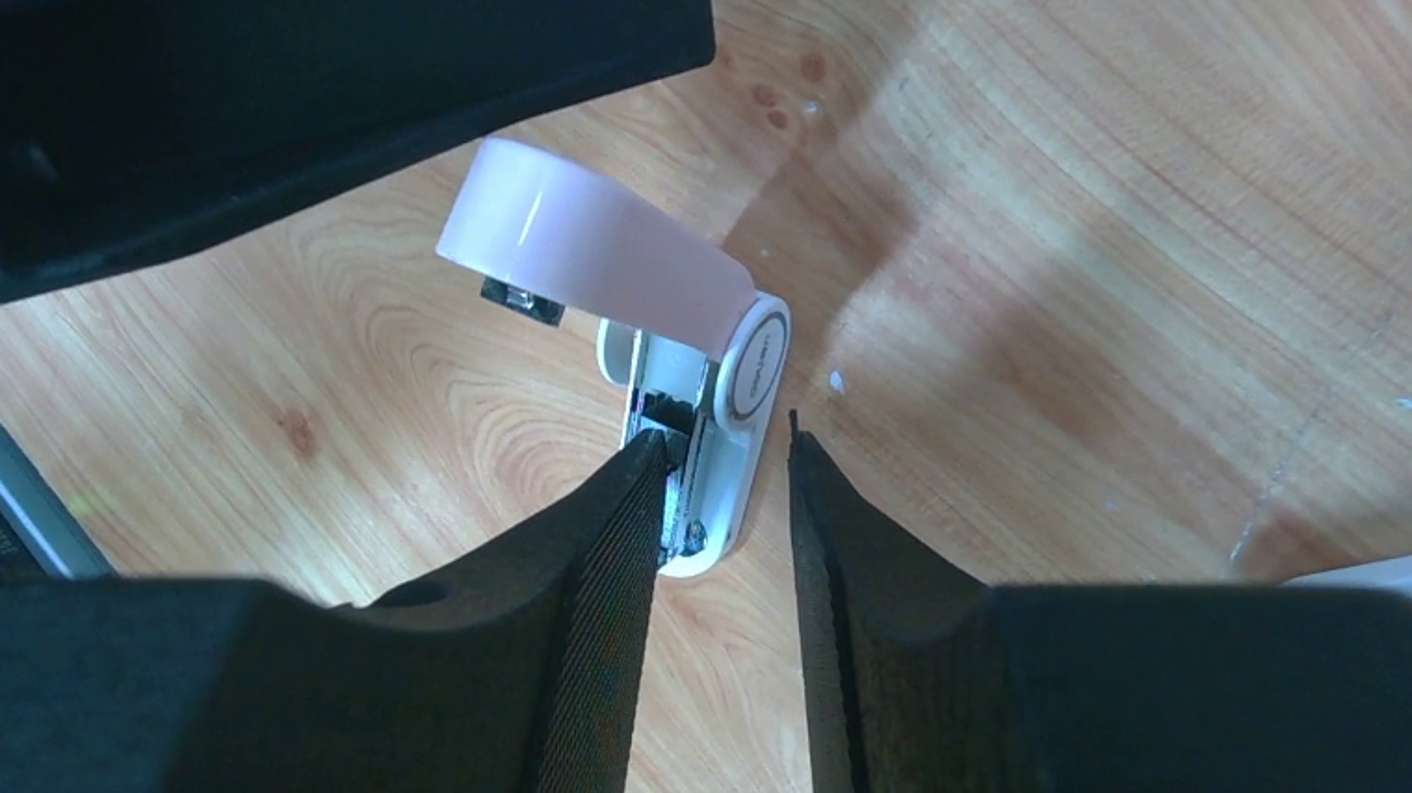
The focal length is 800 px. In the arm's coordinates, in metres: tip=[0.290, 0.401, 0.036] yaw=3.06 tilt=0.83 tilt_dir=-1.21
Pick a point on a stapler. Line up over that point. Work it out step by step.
Stapler: at (554, 231)
Going straight down, the gripper lands at: (730, 445)
Gap right in the image ≈ 0.003 m
Gap up in the image ≈ 0.039 m
Image right, in the arm's axes = (cos(yaw), sin(yaw)) = (cos(3.06), sin(3.06)) = (-0.997, 0.082)
Image up, in the arm's axes = (-sin(yaw), cos(yaw)) = (-0.082, -0.997)
Move = gap right · image right + gap up · image up = 0.003 · (-0.997, 0.082) + 0.039 · (-0.082, -0.997) = (-0.006, -0.039) m
Goal = tip + move = (0.290, 0.401) + (-0.006, -0.039) = (0.284, 0.362) m
Length of the move = √((-0.006)² + (-0.039)²) = 0.039 m
Lined up already (within 0.02 m)? 0.039 ≥ 0.02, so no
